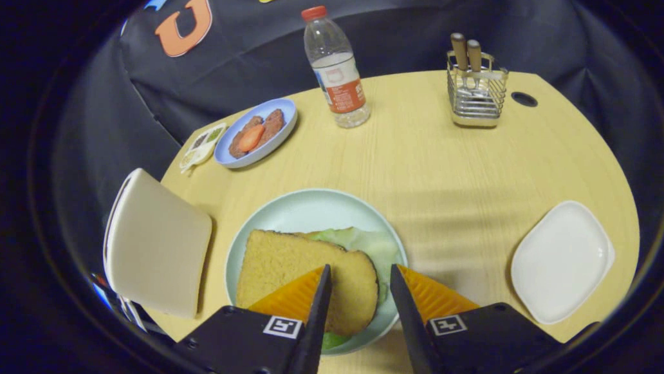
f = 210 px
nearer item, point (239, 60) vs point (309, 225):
Point (309, 225).
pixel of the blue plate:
(285, 114)
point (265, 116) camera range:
456 millimetres.
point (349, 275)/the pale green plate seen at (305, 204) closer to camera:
Point (349, 275).
